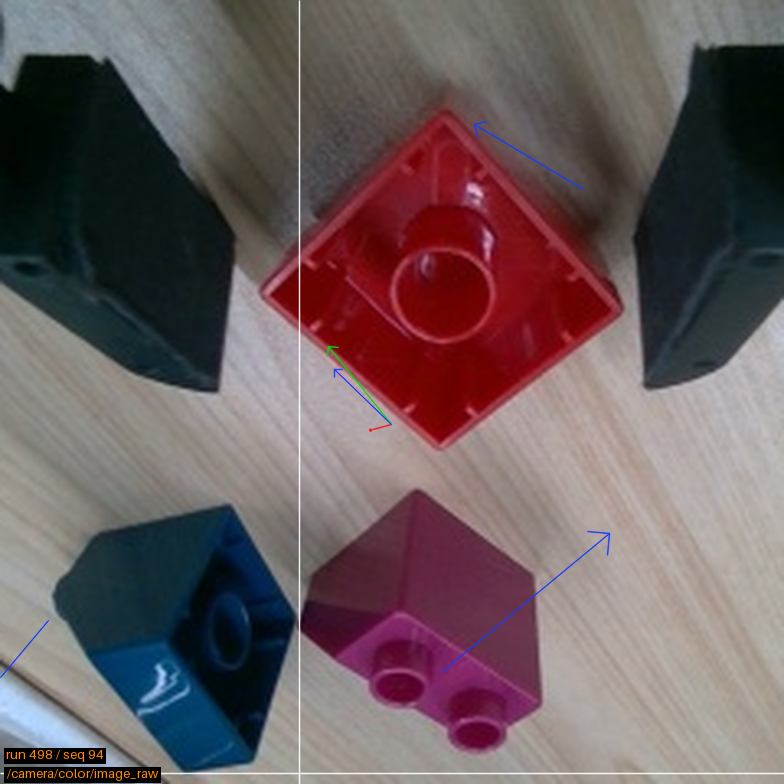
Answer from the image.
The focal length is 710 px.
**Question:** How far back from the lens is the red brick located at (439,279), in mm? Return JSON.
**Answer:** {"answer_mm": 98}

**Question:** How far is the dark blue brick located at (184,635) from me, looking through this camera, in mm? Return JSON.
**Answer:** {"answer_mm": 115}

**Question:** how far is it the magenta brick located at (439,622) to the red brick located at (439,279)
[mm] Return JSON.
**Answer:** {"answer_mm": 52}

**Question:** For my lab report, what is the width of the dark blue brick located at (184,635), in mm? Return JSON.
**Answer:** {"answer_mm": 35}

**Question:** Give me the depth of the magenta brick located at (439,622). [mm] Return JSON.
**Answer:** {"answer_mm": 109}

